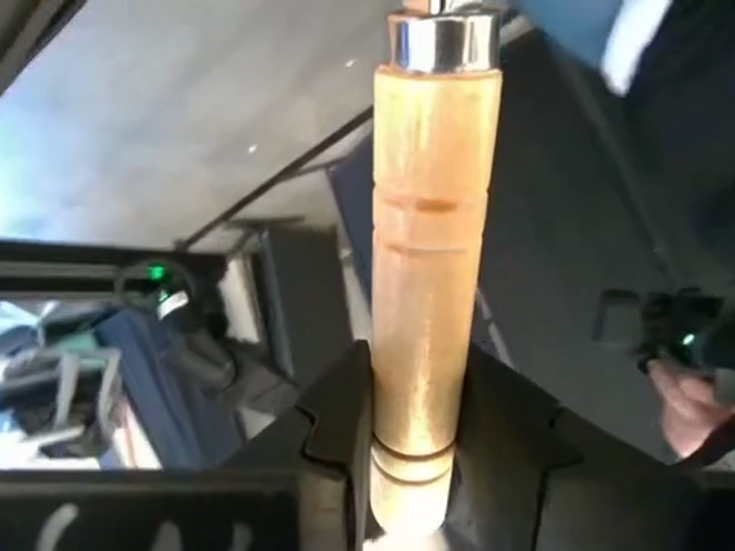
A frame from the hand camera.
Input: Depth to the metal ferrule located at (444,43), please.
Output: 2.5 inches.
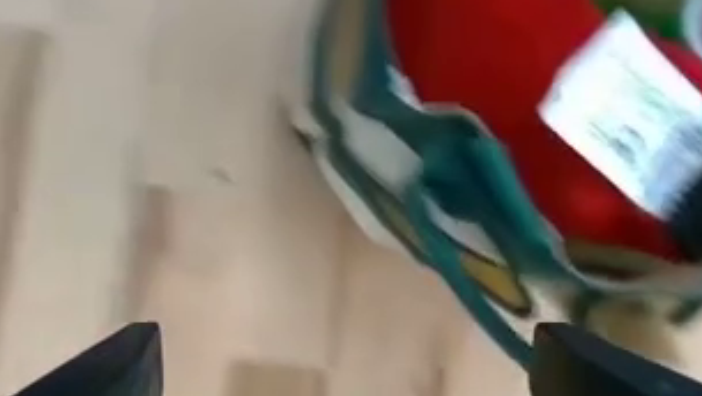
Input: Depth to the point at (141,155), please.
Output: 11.6 inches.
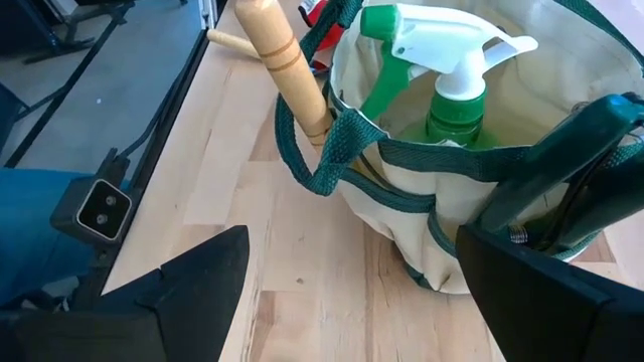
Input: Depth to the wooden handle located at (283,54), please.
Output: 4.6 inches.
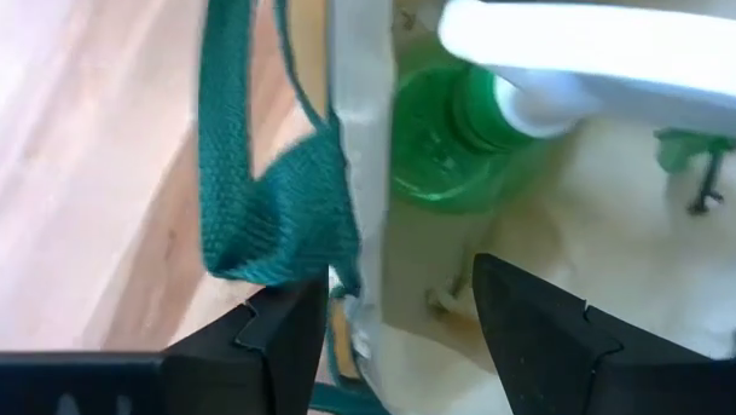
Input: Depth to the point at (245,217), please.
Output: 3.4 inches.
